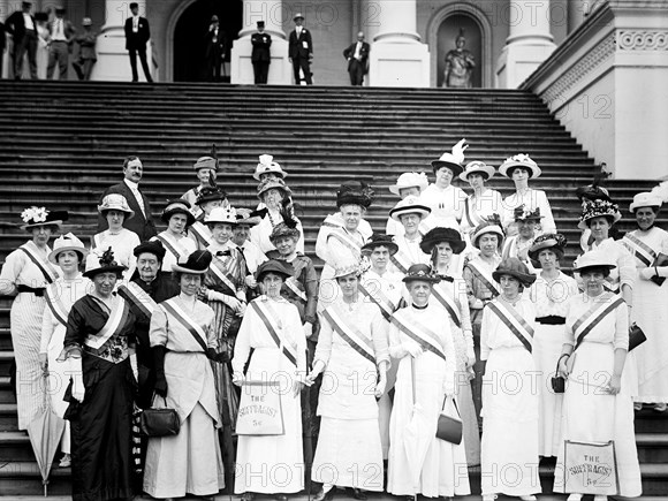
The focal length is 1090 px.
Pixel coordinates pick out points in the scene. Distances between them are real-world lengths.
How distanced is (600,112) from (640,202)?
676 centimetres

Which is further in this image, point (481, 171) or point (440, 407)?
point (481, 171)

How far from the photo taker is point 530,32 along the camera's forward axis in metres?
24.4

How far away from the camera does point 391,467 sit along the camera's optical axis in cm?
877

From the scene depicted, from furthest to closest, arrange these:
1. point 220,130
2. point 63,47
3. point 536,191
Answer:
point 63,47
point 220,130
point 536,191

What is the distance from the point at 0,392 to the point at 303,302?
10.1 feet

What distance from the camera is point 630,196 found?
14.9 metres

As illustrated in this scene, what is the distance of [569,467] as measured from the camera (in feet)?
28.6

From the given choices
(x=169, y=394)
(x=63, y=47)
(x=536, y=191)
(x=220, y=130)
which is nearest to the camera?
(x=169, y=394)

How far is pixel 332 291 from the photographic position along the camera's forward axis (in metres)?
9.57

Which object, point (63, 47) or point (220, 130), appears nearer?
point (220, 130)

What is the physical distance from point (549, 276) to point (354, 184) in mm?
1985

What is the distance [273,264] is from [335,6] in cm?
2148

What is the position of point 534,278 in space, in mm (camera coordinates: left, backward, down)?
(-1702, -9223, 234)

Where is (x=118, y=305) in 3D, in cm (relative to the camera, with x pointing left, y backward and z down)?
(172, -869, 44)

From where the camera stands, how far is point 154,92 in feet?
63.1

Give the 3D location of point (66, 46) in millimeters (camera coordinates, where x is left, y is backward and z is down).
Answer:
(5748, -23403, -4376)

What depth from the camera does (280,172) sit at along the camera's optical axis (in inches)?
449

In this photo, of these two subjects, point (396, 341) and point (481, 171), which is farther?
point (481, 171)

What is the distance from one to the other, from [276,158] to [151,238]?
6.29m

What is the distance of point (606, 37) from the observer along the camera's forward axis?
1685 cm

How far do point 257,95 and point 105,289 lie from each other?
10.9 metres

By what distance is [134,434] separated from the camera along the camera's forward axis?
888 centimetres
